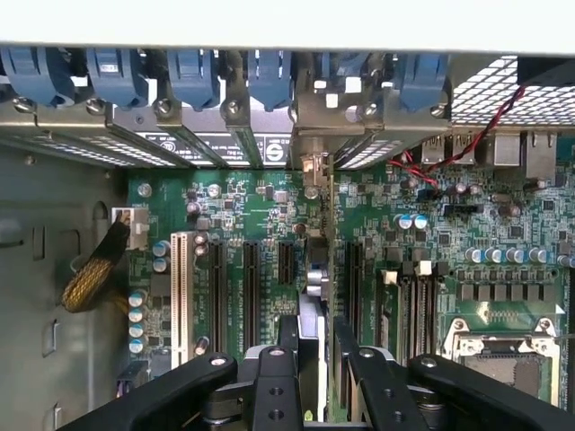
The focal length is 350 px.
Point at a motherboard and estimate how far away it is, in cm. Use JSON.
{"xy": [454, 273], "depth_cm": 21.8}
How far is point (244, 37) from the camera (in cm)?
6.2
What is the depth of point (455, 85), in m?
0.106
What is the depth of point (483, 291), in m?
0.211
